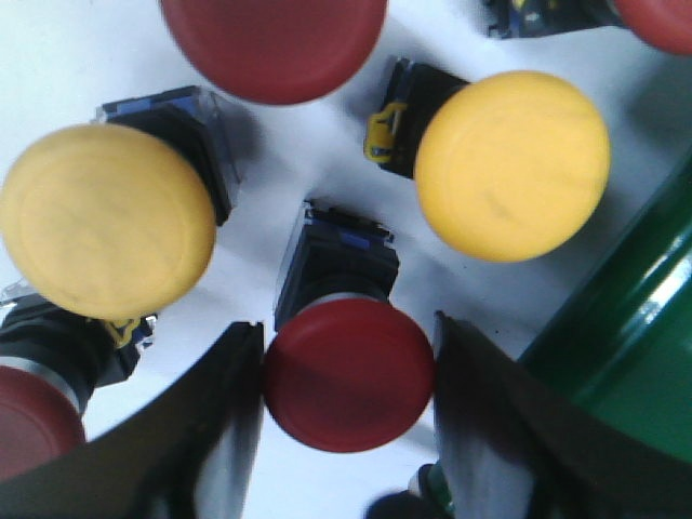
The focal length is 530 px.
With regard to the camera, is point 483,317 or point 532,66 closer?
point 532,66

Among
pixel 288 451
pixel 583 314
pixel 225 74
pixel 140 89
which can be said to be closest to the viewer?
pixel 225 74

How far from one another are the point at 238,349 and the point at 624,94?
0.153 meters

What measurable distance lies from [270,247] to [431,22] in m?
0.089

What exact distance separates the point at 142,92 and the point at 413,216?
0.313ft

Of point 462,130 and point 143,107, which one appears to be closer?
point 462,130

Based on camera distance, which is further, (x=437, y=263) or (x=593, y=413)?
(x=437, y=263)

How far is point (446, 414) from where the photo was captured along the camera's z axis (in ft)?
0.344

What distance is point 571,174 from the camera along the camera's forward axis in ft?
0.344

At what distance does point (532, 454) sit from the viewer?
67mm

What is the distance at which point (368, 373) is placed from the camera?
0.114m

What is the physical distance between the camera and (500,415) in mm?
78

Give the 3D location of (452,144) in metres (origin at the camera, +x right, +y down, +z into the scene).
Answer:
(0.020, -0.018, 0.101)

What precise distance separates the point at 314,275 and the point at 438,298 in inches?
2.63

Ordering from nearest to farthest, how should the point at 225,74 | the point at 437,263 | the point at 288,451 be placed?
the point at 225,74 < the point at 437,263 < the point at 288,451

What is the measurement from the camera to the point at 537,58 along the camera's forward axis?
0.171 m

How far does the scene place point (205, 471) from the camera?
0.223 feet

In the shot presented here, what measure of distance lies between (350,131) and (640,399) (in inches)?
4.35

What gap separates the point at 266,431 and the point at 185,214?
0.454 feet

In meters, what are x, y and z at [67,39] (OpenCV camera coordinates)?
(-0.080, -0.057, 0.154)

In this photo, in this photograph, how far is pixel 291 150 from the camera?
0.173 m

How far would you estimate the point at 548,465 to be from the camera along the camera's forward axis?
6.3cm

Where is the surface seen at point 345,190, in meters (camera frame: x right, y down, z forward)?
(0.000, -0.016, 0.180)
